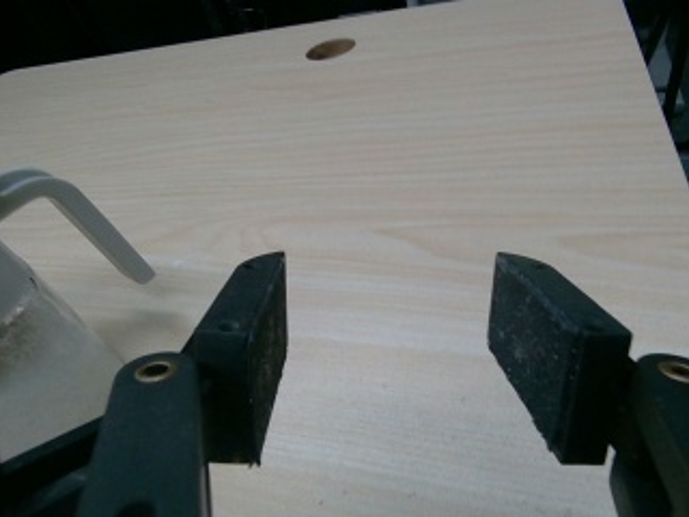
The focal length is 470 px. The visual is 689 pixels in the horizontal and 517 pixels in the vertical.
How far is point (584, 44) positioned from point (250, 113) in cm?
26.0

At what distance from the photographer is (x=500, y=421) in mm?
163

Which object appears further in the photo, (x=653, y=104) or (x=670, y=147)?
(x=653, y=104)

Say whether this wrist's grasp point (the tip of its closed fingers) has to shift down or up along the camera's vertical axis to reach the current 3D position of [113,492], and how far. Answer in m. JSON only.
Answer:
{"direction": "down", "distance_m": 0.017}

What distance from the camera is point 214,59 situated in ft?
1.658

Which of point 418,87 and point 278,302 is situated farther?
point 418,87

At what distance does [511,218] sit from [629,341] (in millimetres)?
170

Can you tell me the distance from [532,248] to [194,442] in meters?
0.192

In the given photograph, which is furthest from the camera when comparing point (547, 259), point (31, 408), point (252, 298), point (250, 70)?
point (250, 70)

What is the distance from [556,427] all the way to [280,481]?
0.119m

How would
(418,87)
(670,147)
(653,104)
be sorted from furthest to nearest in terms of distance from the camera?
(418,87) > (653,104) > (670,147)

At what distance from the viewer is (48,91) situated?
56.6 cm

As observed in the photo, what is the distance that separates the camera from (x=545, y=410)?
7.9 centimetres

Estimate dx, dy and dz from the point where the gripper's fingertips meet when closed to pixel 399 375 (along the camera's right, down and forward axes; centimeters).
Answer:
(1.1, 4.0, 7.2)

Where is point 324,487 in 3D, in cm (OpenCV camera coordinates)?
(-0.7, 7.9, 16.1)

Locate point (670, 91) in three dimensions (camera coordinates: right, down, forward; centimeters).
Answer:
(71.4, -36.5, 100.6)

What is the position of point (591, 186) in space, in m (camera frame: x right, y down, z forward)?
(0.124, -0.036, 0.233)

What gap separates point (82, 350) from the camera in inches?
7.41

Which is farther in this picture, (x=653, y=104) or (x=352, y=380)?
(x=653, y=104)

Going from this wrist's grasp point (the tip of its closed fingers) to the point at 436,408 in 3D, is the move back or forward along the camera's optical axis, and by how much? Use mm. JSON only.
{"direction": "forward", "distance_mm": 59}

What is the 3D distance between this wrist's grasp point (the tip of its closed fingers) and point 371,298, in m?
0.104

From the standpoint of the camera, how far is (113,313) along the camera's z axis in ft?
0.818

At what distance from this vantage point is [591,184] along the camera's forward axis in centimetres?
23.4

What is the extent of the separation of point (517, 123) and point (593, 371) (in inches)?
9.77

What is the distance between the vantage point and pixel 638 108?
26.7cm

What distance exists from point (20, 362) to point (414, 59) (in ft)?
1.131

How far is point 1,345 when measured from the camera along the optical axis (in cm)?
16.0
